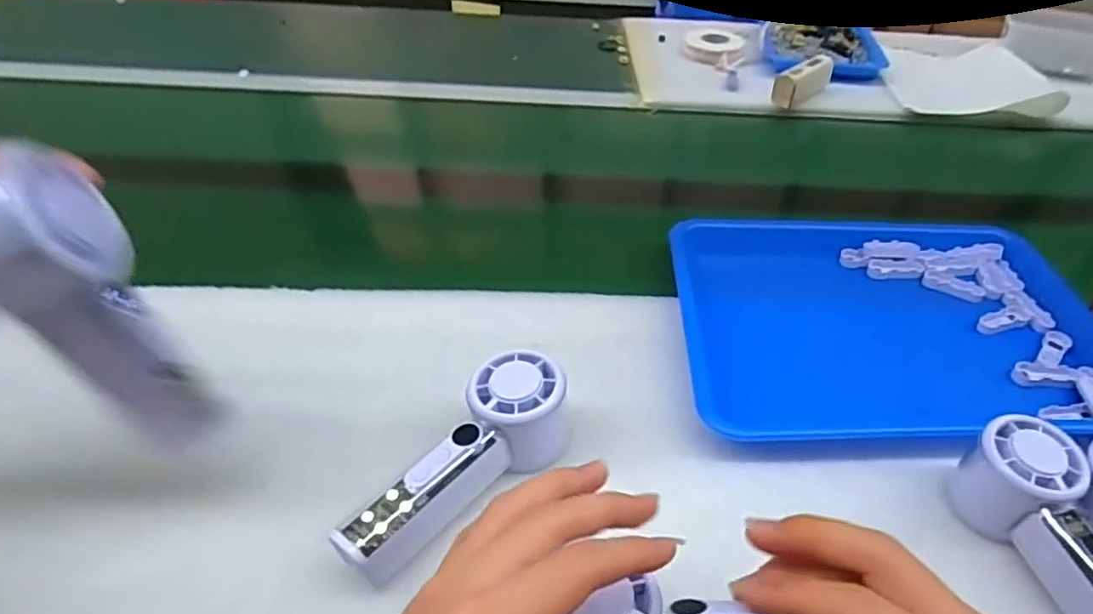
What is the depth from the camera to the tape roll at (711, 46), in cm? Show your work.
Edge pixels: (683, 39), (744, 52)
Real span across the line of sight ≈ 9.5 cm
Span in the image = sqrt((744 - 683)^2 + (52 - 39)^2) = 62 px
Focal length ≈ 630 px
Distance = focal length * real span / span in the image = 630 * 9.5 / 62 = 96.5 cm
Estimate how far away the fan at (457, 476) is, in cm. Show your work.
Edge pixels: (560, 367), (368, 582)
Real span across the line of sight ≈ 16.7 cm
Span in the image = sqrt((560 - 368)^2 + (582 - 367)^2) = 288 px
Distance = focal length * real span / span in the image = 630 * 16.7 / 288 = 36.5 cm
